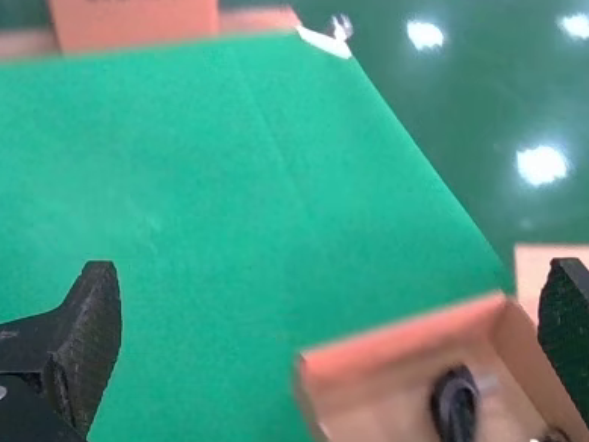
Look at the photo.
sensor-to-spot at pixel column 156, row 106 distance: 66 centimetres.
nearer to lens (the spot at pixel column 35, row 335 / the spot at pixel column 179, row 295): The spot at pixel column 35, row 335.
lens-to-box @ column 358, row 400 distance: 49 centimetres.
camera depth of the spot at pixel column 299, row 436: 45 centimetres.
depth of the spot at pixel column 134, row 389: 46 centimetres.
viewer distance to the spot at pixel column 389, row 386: 50 centimetres.
